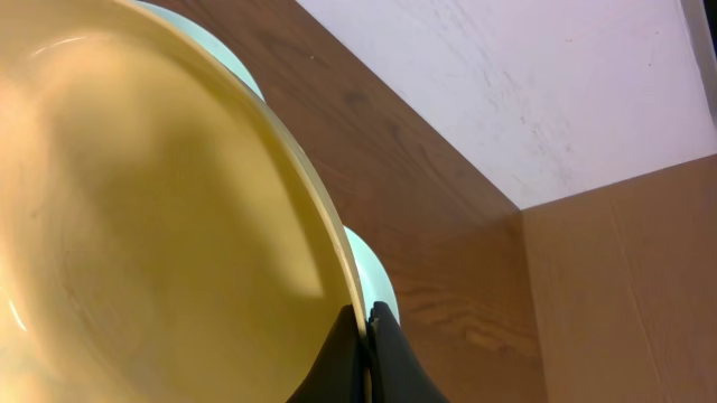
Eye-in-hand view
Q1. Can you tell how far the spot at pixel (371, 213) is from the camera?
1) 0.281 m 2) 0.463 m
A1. 2

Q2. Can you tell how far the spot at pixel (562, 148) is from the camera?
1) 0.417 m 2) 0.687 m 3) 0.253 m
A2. 2

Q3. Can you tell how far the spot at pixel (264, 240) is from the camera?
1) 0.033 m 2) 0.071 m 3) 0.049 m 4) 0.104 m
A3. 4

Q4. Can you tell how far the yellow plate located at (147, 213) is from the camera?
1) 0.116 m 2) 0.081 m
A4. 1

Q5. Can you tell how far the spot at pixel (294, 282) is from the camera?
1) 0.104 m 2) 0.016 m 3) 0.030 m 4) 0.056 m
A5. 1

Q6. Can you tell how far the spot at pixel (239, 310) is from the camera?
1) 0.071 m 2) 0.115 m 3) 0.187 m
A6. 2

